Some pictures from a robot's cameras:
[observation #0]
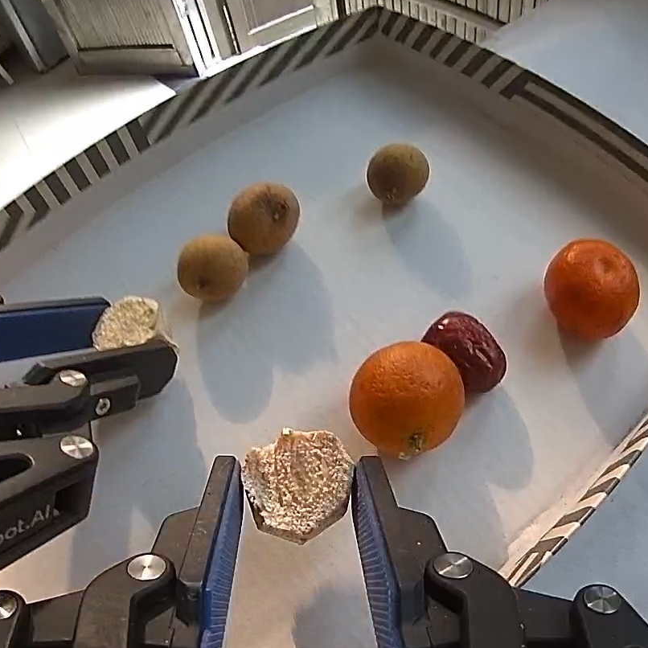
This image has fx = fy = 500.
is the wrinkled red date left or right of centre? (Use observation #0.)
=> right
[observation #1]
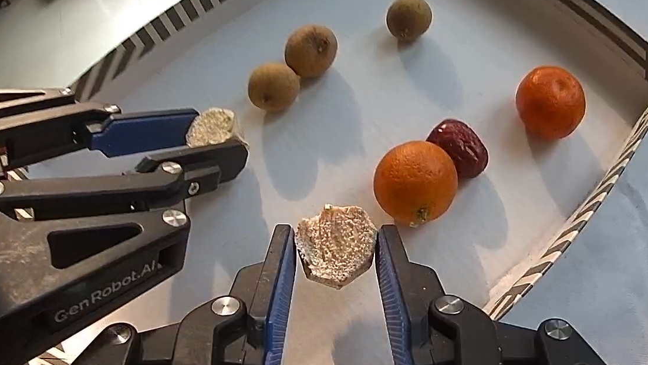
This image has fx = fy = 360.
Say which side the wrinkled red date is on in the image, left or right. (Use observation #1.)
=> right
